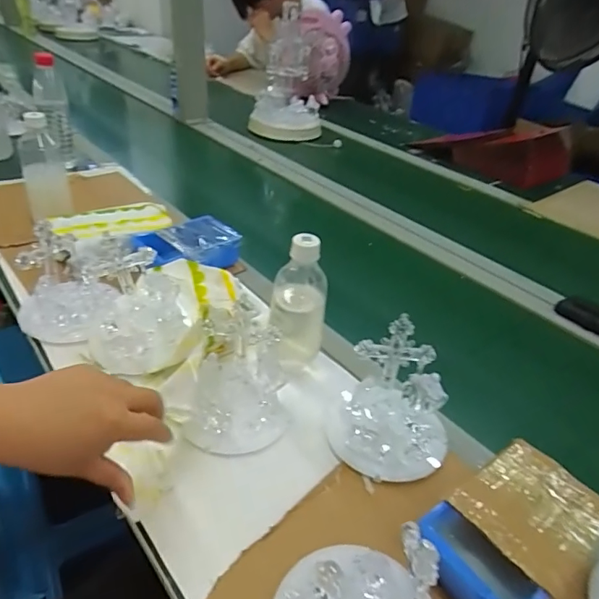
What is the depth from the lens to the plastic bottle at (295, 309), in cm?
55.5
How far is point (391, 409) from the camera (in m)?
0.445
